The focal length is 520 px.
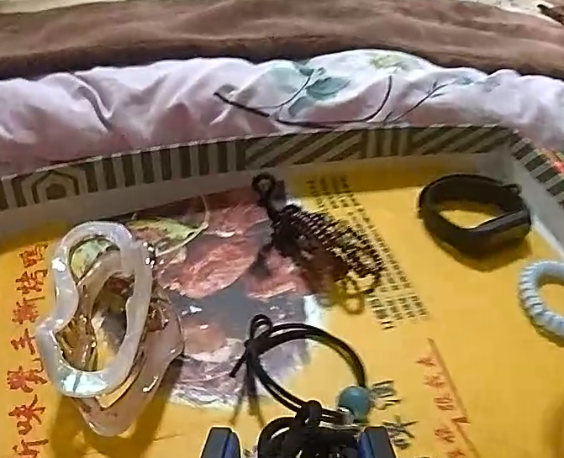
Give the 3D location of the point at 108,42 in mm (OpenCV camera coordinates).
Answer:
(-208, -230, 572)

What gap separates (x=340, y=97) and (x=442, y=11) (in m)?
0.443

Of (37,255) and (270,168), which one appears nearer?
(37,255)

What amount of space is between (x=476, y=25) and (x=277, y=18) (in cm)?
36.2

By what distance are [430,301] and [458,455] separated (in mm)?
78

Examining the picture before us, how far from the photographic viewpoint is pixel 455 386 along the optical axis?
0.198 m

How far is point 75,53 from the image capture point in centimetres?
55.1

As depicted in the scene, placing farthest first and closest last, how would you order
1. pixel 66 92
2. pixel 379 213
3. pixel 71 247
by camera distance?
1. pixel 66 92
2. pixel 379 213
3. pixel 71 247

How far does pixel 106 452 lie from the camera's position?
0.169 metres

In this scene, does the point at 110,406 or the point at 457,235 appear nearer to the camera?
the point at 110,406

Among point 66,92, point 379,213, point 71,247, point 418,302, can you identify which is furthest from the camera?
point 66,92

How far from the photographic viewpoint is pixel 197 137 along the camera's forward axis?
524 mm

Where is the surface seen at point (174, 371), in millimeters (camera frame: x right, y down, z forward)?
(-43, 56, 197)

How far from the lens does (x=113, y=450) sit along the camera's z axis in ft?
0.556

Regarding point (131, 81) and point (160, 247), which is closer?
point (160, 247)

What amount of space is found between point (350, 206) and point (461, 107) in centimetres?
33.1

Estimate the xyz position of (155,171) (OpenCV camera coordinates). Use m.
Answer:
(-0.067, -0.032, 0.269)

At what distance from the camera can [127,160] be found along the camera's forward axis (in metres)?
0.261

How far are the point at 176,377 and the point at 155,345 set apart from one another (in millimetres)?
19

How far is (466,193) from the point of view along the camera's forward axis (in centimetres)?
29.1

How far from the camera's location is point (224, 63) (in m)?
0.551

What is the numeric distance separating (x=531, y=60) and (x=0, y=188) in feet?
2.389

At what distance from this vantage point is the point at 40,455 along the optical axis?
16.5 cm
